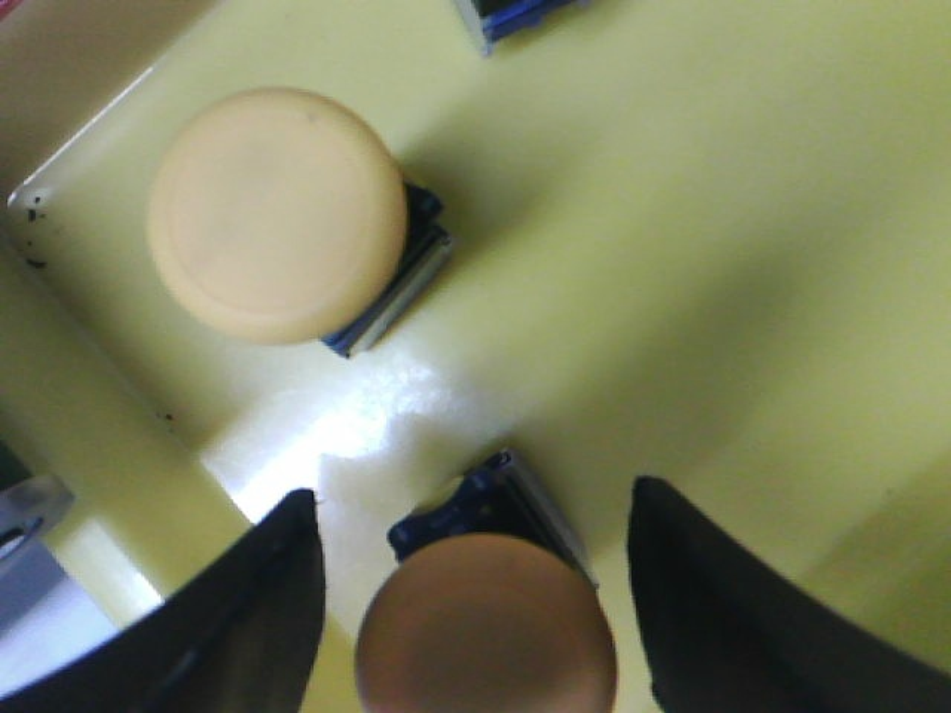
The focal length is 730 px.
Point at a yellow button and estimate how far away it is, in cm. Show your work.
Location: (278, 207)
Endpoints: (149, 215), (406, 215)
Span in pixels = 406 - 149 = 257 px
Physical span: about 3.7 cm
Distance = focal length * physical span / span in pixels = 730 * 3.7 / 257 = 10.5 cm
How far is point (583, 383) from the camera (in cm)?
18.2
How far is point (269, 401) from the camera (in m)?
0.18
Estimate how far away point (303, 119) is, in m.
0.11
